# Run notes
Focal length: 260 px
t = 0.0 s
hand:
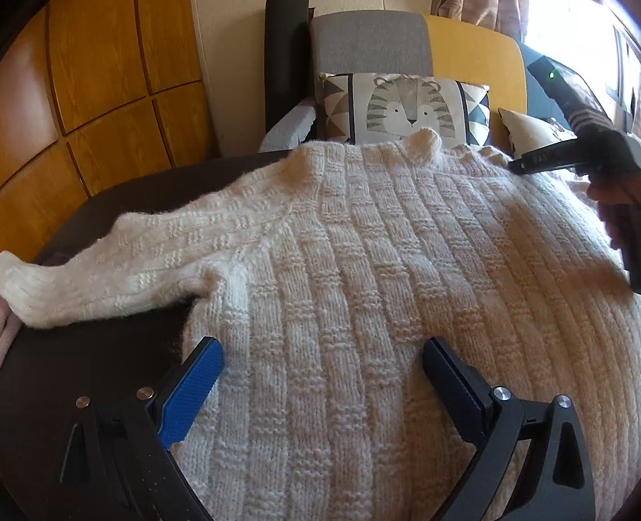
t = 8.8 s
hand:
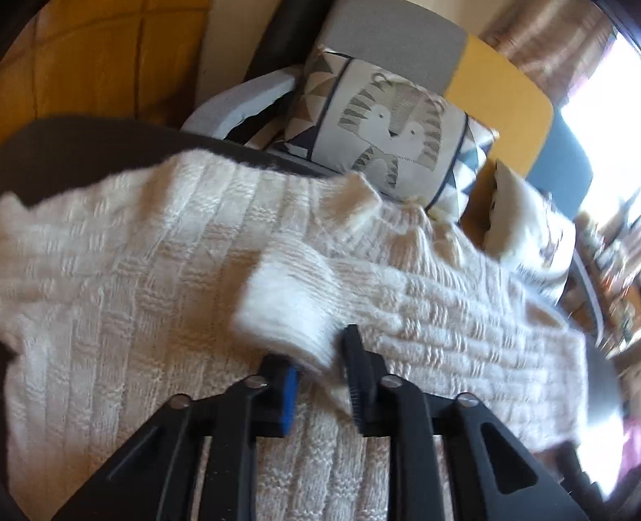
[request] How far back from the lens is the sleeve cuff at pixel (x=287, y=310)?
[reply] The camera is 112 millimeters from the sleeve cuff at pixel (x=287, y=310).
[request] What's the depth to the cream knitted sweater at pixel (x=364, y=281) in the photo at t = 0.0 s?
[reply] About 142 millimeters from the camera.
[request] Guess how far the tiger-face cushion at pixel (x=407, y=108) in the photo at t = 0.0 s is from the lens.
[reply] Estimated at 580 millimeters.
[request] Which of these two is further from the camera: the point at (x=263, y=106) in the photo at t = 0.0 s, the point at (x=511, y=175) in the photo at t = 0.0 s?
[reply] The more distant is the point at (x=263, y=106) in the photo at t = 0.0 s.
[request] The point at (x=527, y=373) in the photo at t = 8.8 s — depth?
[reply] The point at (x=527, y=373) in the photo at t = 8.8 s sits about 134 millimeters away.
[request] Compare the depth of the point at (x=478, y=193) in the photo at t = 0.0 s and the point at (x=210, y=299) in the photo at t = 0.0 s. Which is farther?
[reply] The farther one is the point at (x=478, y=193) in the photo at t = 0.0 s.
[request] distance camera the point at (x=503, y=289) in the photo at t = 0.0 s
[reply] The camera is 126 millimeters from the point at (x=503, y=289) in the photo at t = 0.0 s.
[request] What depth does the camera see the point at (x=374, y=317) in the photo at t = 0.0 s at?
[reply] I'd say 126 millimeters.
